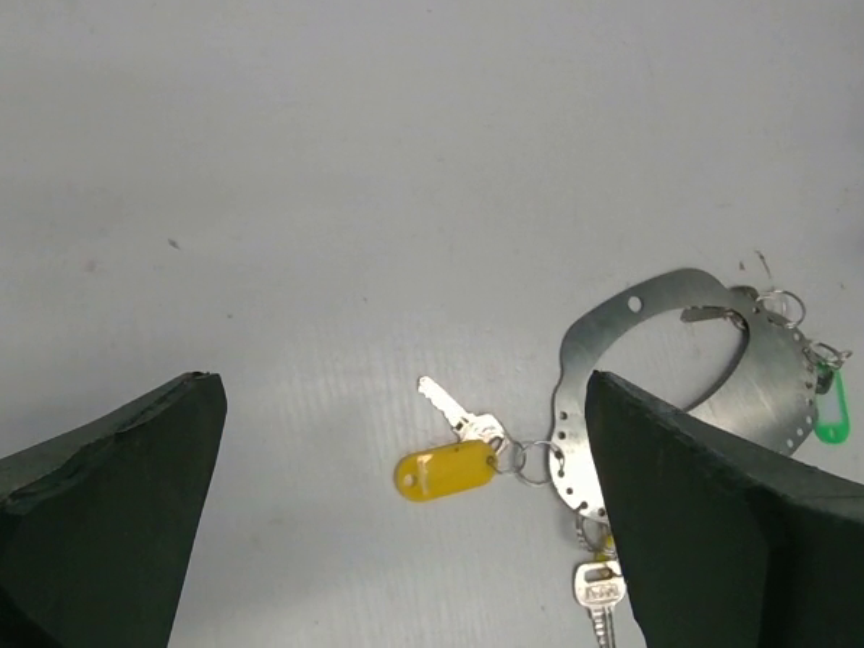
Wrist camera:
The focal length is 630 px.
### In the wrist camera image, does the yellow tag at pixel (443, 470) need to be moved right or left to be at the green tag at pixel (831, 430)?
right

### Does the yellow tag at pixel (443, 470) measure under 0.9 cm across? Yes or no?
no

